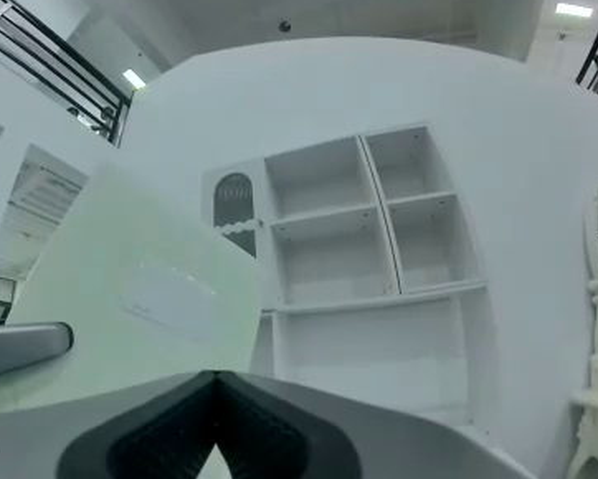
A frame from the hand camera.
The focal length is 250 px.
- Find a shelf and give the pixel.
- x=367, y=222
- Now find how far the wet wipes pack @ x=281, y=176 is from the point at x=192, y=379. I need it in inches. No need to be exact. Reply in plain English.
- I can't see the wet wipes pack here.
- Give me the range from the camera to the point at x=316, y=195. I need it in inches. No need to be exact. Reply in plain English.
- The point at x=316, y=195 sits 47 in from the camera.
